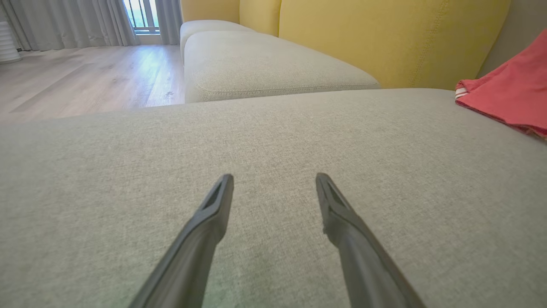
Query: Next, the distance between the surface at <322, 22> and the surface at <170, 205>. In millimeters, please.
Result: About 1063 millimetres.
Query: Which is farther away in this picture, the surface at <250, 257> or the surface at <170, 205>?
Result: The surface at <170, 205>.
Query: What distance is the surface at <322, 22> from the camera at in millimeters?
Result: About 917 millimetres.
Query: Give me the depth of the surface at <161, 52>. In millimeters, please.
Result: About 2425 millimetres.
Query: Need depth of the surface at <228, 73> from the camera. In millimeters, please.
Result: About 502 millimetres.
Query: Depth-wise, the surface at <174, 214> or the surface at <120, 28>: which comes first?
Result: The surface at <174, 214>.
